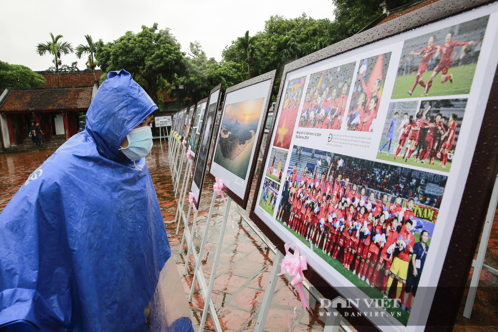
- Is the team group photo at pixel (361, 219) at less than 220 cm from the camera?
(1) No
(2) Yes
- (2) Yes
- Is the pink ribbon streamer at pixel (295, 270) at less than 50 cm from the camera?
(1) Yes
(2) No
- (2) No
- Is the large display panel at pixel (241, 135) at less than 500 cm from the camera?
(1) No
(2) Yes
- (2) Yes
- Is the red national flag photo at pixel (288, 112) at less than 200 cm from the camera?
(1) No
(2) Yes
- (2) Yes
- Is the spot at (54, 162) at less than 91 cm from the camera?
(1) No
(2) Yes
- (1) No
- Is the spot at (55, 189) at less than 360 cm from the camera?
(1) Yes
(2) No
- (1) Yes
